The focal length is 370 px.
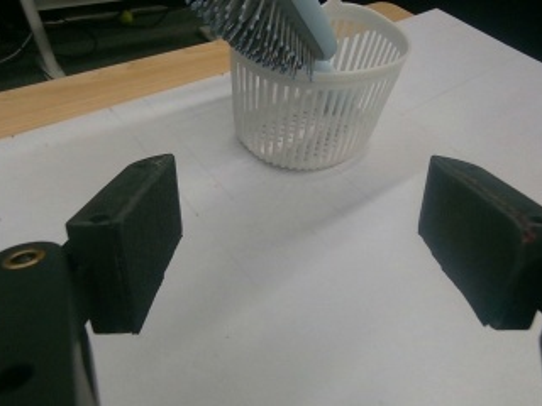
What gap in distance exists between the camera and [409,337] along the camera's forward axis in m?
0.221

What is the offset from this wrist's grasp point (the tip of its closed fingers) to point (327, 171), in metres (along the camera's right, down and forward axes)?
(0.040, -0.022, 0.203)

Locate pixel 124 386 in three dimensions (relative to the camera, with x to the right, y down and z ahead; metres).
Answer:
(-0.075, 0.094, 0.190)

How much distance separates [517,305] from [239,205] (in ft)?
0.706

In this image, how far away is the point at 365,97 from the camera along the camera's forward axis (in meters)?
0.259

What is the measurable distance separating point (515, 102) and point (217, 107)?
1.126 ft

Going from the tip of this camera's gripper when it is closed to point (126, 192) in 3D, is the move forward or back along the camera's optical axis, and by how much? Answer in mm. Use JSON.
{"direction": "back", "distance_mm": 23}

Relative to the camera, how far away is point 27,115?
0.348 meters

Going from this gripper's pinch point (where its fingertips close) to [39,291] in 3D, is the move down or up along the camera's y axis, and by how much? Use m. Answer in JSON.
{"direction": "down", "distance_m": 0.020}

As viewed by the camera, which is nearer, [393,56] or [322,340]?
[322,340]

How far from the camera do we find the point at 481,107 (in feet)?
1.321

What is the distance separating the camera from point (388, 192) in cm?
30.1

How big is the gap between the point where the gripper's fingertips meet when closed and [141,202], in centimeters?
4.5

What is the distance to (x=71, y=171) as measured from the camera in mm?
282

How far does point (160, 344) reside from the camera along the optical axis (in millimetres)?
206

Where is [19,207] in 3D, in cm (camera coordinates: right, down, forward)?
(-17.3, 0.3, 25.7)

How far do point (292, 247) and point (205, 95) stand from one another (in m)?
0.192

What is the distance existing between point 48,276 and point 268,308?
0.171 m

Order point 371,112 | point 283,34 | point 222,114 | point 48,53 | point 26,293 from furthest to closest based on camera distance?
1. point 48,53
2. point 222,114
3. point 371,112
4. point 283,34
5. point 26,293

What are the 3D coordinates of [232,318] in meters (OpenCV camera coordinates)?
(-0.022, 0.069, 0.219)

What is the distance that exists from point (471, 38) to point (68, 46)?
68.00 inches

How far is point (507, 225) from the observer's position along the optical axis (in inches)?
2.97

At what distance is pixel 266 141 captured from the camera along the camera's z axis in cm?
28.7

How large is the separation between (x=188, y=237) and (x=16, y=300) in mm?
193

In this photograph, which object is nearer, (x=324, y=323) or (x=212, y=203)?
(x=324, y=323)

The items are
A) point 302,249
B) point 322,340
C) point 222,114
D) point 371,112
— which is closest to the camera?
point 322,340

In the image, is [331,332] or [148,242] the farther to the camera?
[331,332]
